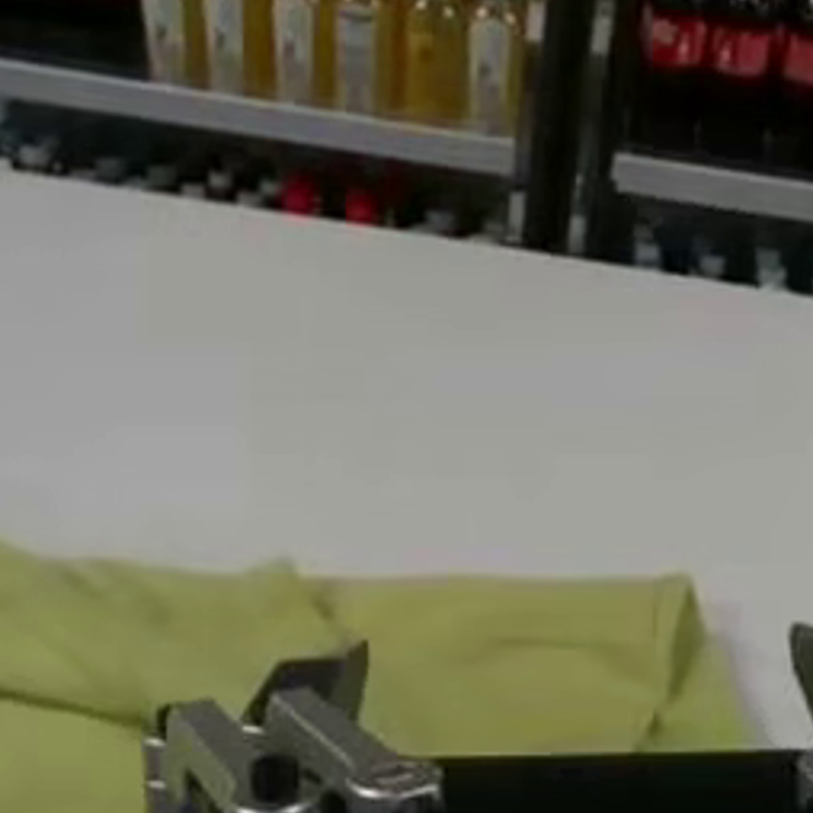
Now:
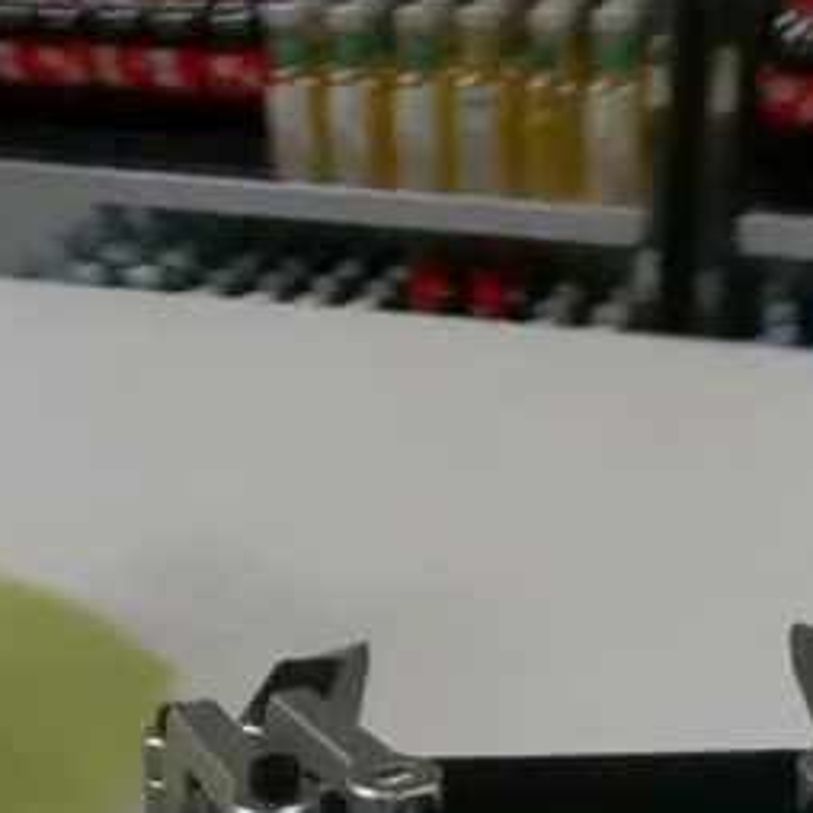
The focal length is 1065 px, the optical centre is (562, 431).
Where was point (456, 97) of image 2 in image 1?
[337, 10]
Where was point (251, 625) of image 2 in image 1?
[100, 493]
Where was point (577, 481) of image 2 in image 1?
[433, 380]
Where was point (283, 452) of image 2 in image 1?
[139, 337]
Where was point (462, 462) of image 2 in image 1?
[321, 356]
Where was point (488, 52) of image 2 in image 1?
out of view
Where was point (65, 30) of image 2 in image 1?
out of view
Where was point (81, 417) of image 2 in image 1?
out of view
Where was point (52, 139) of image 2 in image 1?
out of view
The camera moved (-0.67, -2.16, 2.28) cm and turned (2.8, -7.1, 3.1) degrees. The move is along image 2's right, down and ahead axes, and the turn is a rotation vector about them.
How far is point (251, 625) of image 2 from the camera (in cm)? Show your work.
Same point in image 1: (100, 493)
Lens distortion: small
Without the rotation = (100, 493) rotated by (-2.8, 7.1, -3.1) degrees = (253, 562)
Parallax in y = 562 - 625 = -63 px
Pixels from centre = 562 - 431 = 131 px
Depth = (focal length * move down - pixels from centre * move ahead) / parallax = (1065 * (-2.16) - 131 * 2.28) / (-63) = (-2300.4 - 298.68) / (-63) = -2599.08 / (-63) = 41.3 cm
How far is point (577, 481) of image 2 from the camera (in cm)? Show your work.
Same point in image 1: (433, 380)
Lens distortion: small
Without the rotation = (433, 380) rotated by (-2.8, 7.1, -3.1) degrees = (564, 436)
Parallax in y = 436 - 481 = -45 px
Pixels from centre = 436 - 431 = 5 px
Depth = (focal length * move down - pixels from centre * move ahead) / parallax = (1065 * (-2.16) - 5 * 2.28) / (-45) = (-2300.4 - 11.4) / (-45) = -2311.8 / (-45) = 51.4 cm
